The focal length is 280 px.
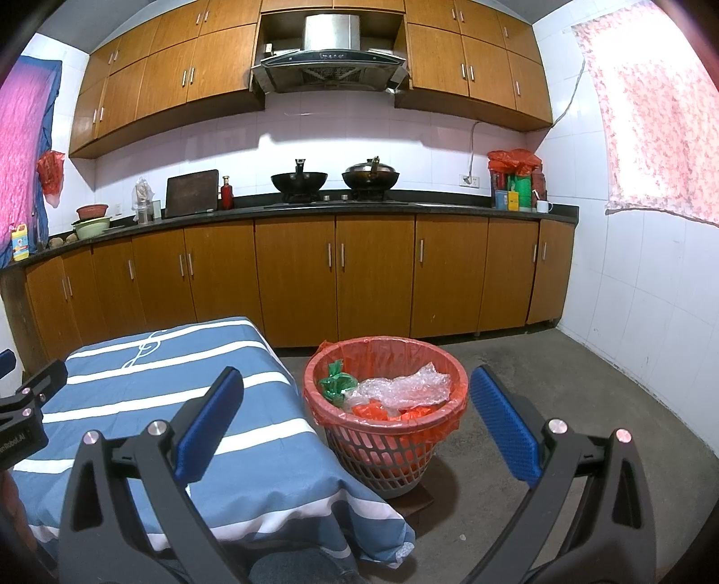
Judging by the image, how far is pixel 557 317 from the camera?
153.3 centimetres

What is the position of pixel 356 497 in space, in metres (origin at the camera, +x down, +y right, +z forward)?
(0.248, -0.002, 0.269)

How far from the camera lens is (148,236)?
112.2 centimetres

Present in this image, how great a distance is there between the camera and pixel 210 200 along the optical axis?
1.572 meters

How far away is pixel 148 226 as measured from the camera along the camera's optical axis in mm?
1103

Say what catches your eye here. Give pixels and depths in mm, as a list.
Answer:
- bin [385,407]: 439 mm

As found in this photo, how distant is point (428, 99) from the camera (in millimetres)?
1381

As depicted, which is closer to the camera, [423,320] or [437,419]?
[437,419]

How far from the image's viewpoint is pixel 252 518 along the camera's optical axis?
19.5cm

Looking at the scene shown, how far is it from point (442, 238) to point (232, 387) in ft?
4.340

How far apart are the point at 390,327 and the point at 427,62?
5.201ft

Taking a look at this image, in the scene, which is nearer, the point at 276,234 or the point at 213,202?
the point at 276,234

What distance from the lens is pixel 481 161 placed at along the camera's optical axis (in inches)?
68.17

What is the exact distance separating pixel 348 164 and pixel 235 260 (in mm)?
967

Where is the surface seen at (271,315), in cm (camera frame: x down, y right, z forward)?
(11.0, -42.9, 132.8)

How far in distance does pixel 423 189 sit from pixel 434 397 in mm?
1630

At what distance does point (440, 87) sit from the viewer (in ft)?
4.050

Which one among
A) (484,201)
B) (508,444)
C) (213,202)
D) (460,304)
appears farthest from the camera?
(484,201)
